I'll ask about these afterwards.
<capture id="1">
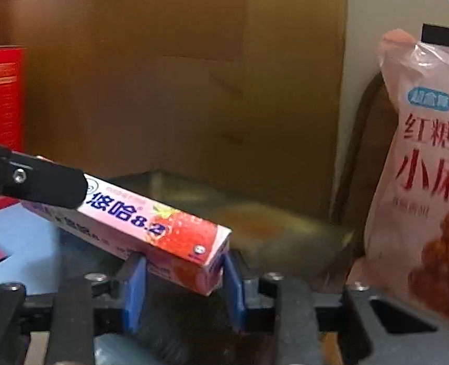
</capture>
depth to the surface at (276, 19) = 12.6 inches
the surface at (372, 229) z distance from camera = 12.1 inches
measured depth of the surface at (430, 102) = 10.4 inches
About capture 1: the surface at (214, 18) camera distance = 13.3 inches
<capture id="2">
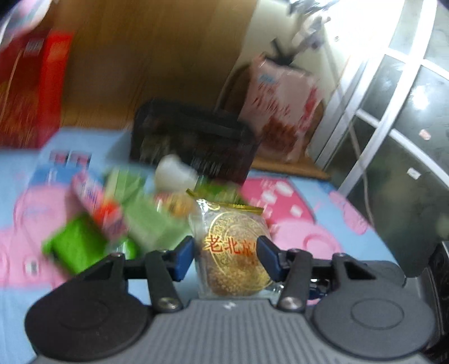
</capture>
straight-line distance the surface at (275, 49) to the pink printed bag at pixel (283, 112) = 7.1 inches
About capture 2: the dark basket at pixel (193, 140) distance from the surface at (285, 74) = 12.3 inches
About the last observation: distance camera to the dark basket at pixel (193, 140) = 11.8 inches
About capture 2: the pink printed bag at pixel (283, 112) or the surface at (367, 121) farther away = The surface at (367, 121)
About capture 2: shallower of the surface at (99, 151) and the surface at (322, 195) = The surface at (99, 151)
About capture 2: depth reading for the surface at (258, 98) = 17.1 inches
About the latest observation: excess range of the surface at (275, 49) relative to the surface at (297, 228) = 4.3 inches
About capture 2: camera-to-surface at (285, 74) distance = 17.2 inches
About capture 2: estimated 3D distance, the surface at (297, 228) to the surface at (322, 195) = 7.5 inches
